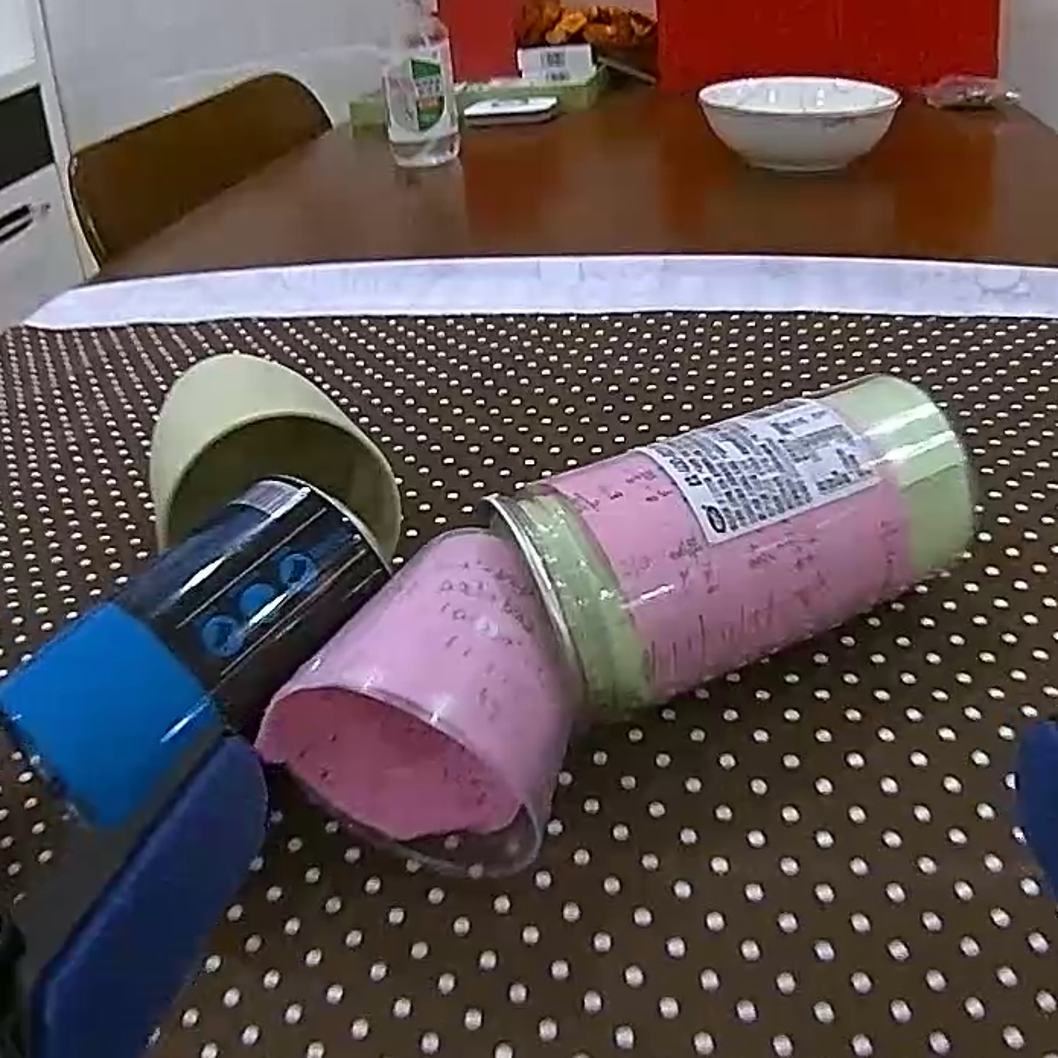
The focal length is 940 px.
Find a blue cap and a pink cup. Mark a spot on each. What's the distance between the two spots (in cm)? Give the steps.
Blue cap: pixel (105, 711), depth ~ 18.7 cm
Pink cup: pixel (439, 713), depth ~ 18.5 cm
Offset in the image plane ~ 8.3 cm
Depth offset = 18.7 - 18.5 = 0.2 cm
Straight-line distance = sqrt(offset in the image plane**2 + depth offset**2) = sqrt(8.3**2 + 0.2**2) = 8.3 cm
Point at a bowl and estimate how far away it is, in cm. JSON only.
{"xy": [799, 119], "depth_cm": 67.9}
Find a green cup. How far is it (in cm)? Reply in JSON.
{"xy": [271, 469], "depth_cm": 27.0}
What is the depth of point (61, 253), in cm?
141.3
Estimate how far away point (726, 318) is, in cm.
47.8
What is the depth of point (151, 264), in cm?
65.5
